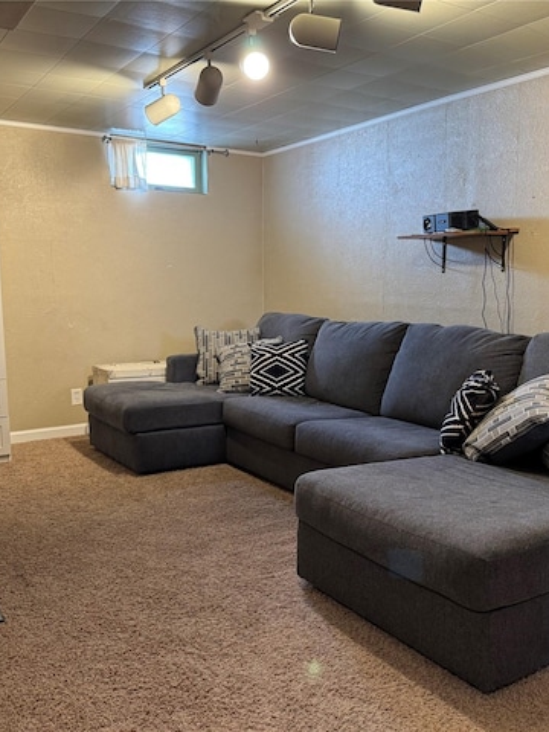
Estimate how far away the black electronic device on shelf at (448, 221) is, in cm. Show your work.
Edge pixels: (422, 223), (481, 219)
Real size ≈ 33.7 cm
Size in the image = √((481 − 422)² + (223 − 219)²) = 59 px
Focal length ≈ 660 px
Distance from the camera = focal length × real size ÷ size in the image = 660 × 33.7 ÷ 59 = 377.0 cm
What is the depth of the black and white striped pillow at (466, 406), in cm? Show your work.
Edge pixels: (493, 373), (440, 449)
Real size ≈ 39.6 cm
Size in the image = √((493 − 440)² + (449 − 373)²) = 93 px
Distance from the camera = focal length × real size ÷ size in the image = 660 × 39.6 ÷ 93 = 281.0 cm
